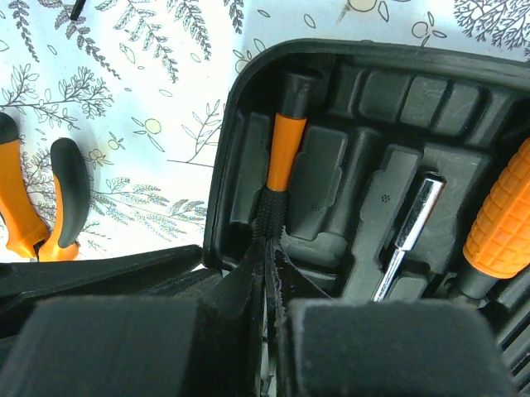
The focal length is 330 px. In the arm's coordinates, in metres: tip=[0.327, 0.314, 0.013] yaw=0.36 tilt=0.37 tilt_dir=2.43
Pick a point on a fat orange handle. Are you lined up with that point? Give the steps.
Fat orange handle: pixel (498, 244)
Where the gripper would land: (276, 211)
Gap right in the picture ≈ 0.091 m
Gap up in the picture ≈ 0.017 m (as if seen from straight overhead; perspective puts the point's pixel below the landing spot)
Picture right, in the arm's axes = (cos(yaw), sin(yaw)) = (cos(0.36), sin(0.36)) = (0.936, 0.352)
Picture up, in the arm's axes = (-sin(yaw), cos(yaw)) = (-0.352, 0.936)
Move = gap right * picture right + gap up * picture up = 0.091 * (0.936, 0.352) + 0.017 * (-0.352, 0.936) = (0.079, 0.048) m
Target = tip + move = (0.327, 0.314) + (0.079, 0.048) = (0.406, 0.362) m
Distance to move = sqrt(0.079^2 + 0.048^2) = 0.092 m
Lined up (within 0.02 m)? 0.092 >= 0.02, so no
